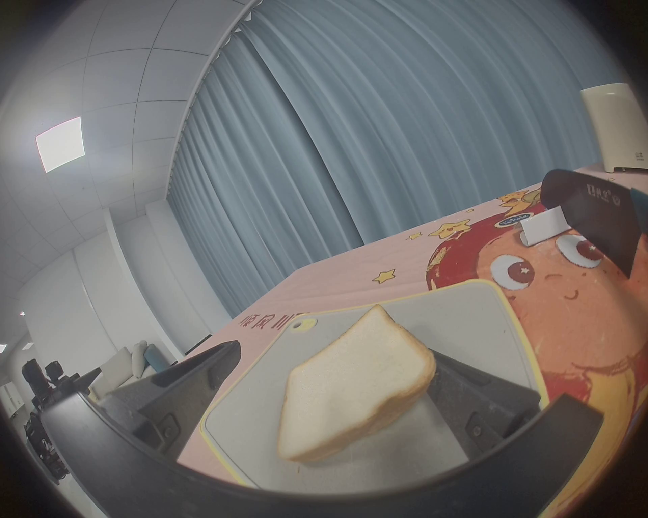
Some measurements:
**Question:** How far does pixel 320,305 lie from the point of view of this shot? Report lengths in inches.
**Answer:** ~10.5 inches.

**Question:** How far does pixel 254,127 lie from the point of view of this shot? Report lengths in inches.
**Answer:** ~40.5 inches.

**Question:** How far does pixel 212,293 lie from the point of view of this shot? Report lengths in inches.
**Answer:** ~111.6 inches.

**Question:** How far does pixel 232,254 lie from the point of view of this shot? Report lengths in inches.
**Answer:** ~73.4 inches.

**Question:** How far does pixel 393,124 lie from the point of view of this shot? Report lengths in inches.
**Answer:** ~25.7 inches.

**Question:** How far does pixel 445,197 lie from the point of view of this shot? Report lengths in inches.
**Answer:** ~27.2 inches.

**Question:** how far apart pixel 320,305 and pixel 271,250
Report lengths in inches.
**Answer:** ~51.4 inches.

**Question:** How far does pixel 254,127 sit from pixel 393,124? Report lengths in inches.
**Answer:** ~37.6 inches.

